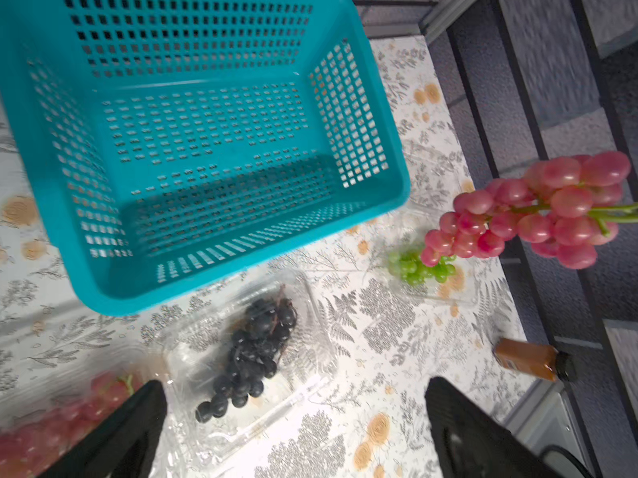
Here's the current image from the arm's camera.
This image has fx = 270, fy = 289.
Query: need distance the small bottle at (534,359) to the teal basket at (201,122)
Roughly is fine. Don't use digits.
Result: Six hundred thirty-two millimetres.
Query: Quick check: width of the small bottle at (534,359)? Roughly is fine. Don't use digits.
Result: Fifty millimetres.
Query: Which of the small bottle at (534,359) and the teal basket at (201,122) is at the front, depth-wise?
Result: The teal basket.
